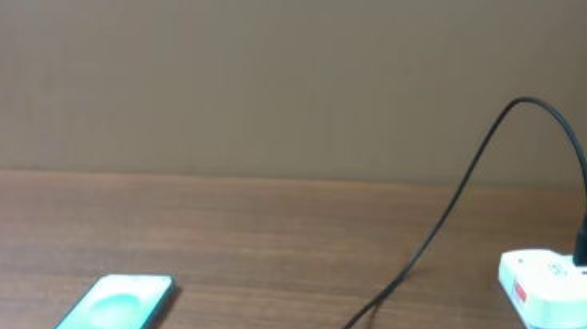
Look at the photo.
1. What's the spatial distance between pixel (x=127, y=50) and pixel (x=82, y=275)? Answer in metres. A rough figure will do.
0.29 m.
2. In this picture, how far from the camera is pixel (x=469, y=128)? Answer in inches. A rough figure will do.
24 in.
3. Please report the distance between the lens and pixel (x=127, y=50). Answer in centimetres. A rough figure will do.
65 cm.
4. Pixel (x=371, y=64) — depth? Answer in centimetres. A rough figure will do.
59 cm.
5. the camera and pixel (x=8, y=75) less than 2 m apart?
Yes.
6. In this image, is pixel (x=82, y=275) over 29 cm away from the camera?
Yes.
